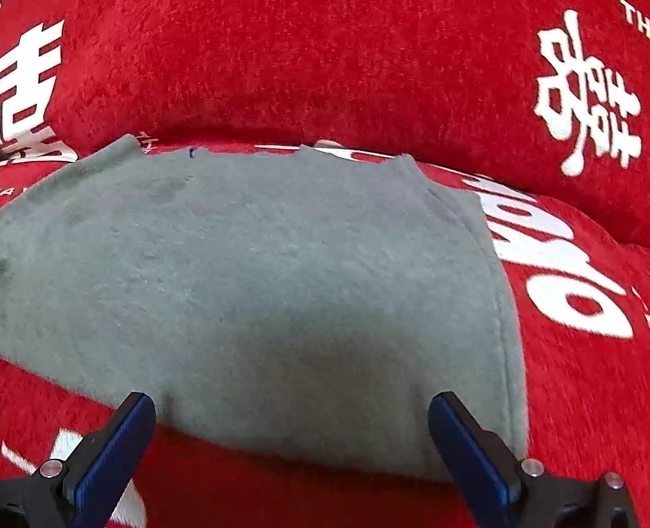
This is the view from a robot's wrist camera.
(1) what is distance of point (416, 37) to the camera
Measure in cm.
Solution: approximately 27.7 centimeters
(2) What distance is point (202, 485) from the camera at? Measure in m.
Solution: approximately 0.101 meters
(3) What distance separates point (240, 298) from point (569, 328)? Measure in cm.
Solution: approximately 20.9 centimeters
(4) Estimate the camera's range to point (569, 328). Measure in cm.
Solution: approximately 18.3 centimeters
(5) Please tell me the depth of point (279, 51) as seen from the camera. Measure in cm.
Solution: approximately 30.2 centimeters
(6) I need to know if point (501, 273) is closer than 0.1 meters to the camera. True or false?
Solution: false
